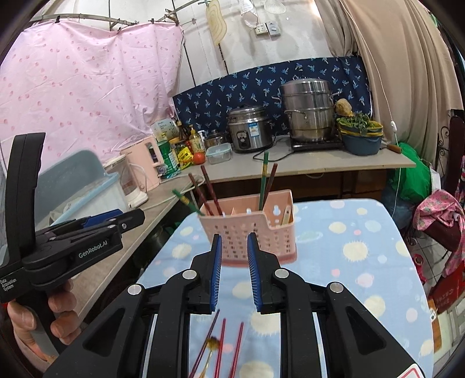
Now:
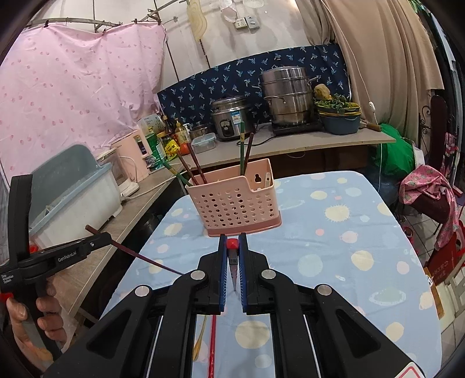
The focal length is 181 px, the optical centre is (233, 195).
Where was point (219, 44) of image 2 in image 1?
[239, 50]
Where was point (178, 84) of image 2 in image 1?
[194, 89]
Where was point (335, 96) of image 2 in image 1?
[359, 115]
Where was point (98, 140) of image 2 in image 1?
[108, 144]
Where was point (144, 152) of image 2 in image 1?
[155, 159]
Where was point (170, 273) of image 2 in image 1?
hidden
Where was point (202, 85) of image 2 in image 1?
[220, 92]
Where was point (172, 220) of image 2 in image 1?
[181, 240]
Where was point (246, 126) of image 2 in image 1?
[263, 138]
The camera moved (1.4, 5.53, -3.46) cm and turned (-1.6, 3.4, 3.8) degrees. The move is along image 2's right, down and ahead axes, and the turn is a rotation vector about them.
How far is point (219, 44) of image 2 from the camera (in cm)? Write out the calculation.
Match in image 1: (239, 50)
Lens distortion: too large to triangulate
Depth: about 102.0 cm
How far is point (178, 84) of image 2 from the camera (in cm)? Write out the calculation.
Match in image 1: (194, 89)
Lens distortion: too large to triangulate
Depth: about 115.2 cm
